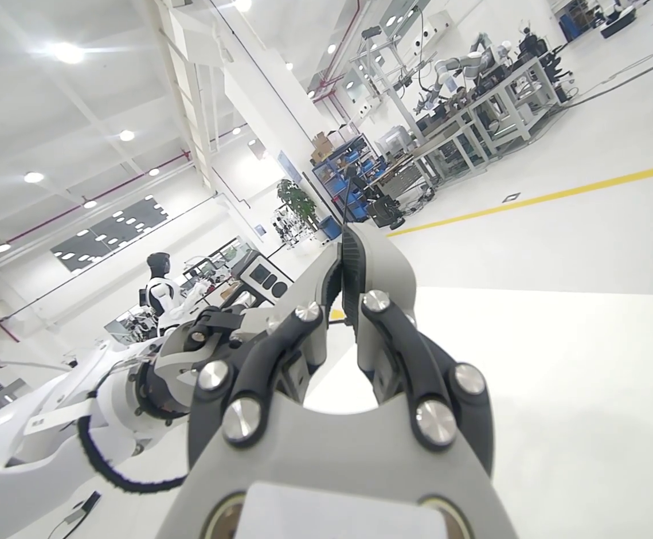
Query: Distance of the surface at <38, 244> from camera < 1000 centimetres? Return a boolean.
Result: True
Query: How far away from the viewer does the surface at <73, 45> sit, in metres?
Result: The camera is 3.017 metres from the surface at <73, 45>.
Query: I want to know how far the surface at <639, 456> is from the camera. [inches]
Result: 7.9 inches, roughly.
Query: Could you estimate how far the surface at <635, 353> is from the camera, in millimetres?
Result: The depth is 249 millimetres.
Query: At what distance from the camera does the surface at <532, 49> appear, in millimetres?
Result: Somewhere near 2983 millimetres.
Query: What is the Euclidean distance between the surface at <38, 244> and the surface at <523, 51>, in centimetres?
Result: Looks like 882.1 centimetres.
